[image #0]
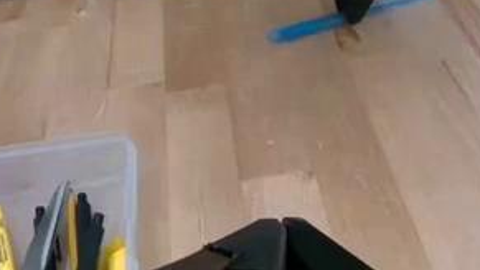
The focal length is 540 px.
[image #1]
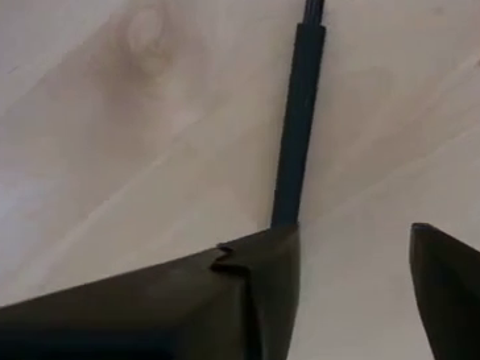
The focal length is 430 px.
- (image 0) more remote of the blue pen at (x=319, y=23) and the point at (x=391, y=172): blue pen at (x=319, y=23)
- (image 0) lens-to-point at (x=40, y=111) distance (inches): 16.3
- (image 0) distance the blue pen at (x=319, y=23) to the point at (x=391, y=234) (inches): 8.1
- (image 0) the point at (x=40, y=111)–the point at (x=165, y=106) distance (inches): 4.0
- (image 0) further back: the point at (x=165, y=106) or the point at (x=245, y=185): point at (x=165, y=106)
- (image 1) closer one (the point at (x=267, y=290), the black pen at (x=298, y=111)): point at (x=267, y=290)
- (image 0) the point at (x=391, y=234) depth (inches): 11.9
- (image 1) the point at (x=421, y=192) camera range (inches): 6.0
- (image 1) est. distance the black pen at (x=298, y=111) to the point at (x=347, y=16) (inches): 1.4
